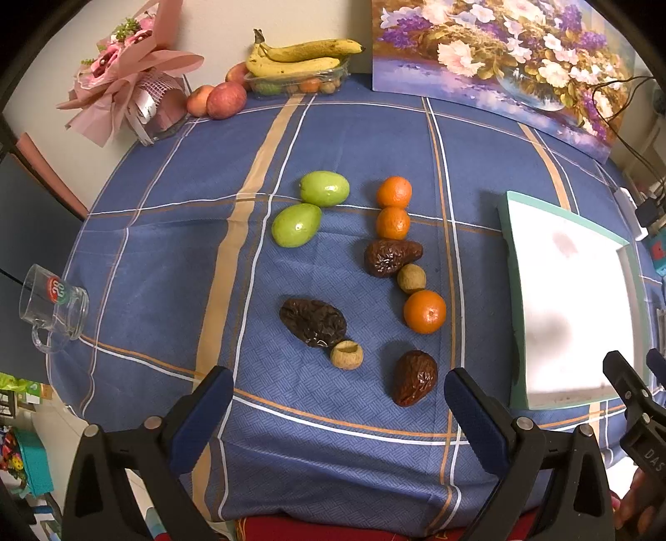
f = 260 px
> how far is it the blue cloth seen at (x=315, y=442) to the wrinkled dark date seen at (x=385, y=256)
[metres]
0.164 metres
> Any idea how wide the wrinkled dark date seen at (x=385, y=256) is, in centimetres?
2.9 centimetres
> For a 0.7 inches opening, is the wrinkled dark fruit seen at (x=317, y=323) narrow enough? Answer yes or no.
no
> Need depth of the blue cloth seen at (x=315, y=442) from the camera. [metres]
0.182 metres
